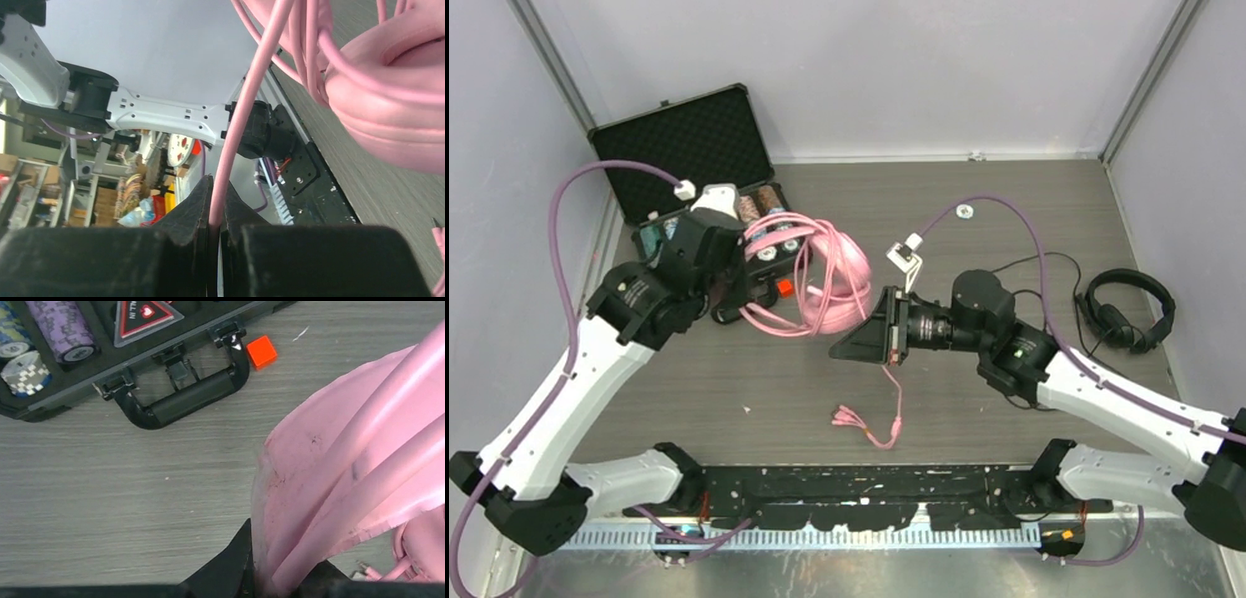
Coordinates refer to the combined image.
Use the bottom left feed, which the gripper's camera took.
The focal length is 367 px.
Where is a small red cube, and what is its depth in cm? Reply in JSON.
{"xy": [260, 351], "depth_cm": 38.5}
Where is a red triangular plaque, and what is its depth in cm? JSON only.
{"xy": [139, 310], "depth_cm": 34.5}
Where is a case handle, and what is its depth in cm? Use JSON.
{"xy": [185, 398], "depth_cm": 37.9}
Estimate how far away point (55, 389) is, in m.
0.337
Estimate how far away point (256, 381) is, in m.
0.410
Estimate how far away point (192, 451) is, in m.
0.406
